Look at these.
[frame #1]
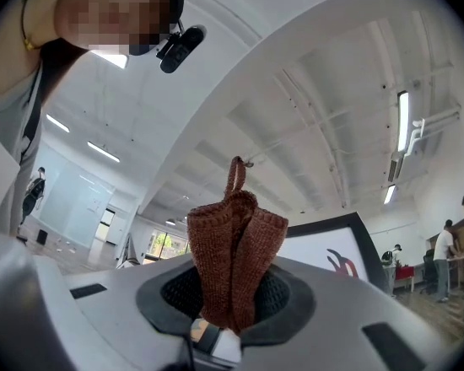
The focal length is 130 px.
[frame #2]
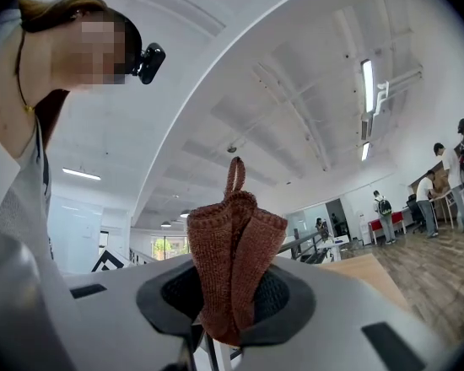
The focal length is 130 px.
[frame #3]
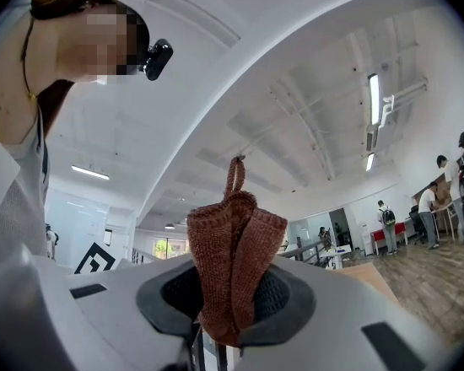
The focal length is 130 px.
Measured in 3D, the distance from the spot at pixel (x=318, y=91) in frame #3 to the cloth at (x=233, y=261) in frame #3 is 3.13 metres.
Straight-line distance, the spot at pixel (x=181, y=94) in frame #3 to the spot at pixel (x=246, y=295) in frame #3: 2.92 metres.
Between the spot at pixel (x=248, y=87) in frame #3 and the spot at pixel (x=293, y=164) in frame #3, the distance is 4.03 metres.
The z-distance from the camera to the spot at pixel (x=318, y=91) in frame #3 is 1.92 metres.
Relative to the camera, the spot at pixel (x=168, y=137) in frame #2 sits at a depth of 1.27 metres.
